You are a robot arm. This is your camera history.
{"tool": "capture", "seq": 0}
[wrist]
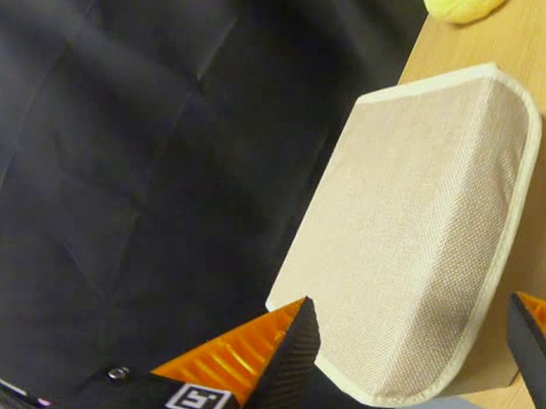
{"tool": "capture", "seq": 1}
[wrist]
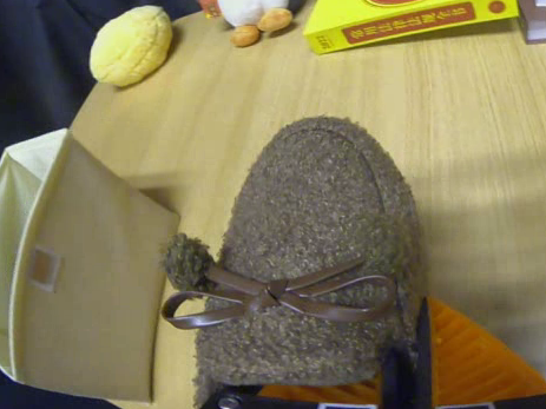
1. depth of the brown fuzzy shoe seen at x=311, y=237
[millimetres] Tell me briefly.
About 135 mm.
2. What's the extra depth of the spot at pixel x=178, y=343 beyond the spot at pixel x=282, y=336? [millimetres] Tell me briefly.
About 255 mm further away.
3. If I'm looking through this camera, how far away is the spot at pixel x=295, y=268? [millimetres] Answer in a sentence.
I'd estimate 129 mm.
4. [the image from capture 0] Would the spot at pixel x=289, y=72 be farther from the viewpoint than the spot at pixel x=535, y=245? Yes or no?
Yes
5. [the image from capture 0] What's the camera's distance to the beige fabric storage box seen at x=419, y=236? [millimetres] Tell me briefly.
About 243 mm from the camera.
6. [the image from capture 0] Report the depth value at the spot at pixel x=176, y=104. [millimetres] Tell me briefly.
971 mm.
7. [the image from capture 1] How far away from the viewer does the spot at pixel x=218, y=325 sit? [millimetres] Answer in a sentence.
I'd say 123 mm.
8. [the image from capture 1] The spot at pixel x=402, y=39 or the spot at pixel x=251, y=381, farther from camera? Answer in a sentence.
The spot at pixel x=402, y=39 sits farther back.
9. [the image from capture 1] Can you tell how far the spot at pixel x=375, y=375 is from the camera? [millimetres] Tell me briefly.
Approximately 97 mm.
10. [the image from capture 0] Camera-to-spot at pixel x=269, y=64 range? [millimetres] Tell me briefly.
Roughly 1013 mm.
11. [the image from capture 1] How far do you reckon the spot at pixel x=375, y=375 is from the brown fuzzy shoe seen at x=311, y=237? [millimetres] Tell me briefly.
Somewhere around 58 mm.
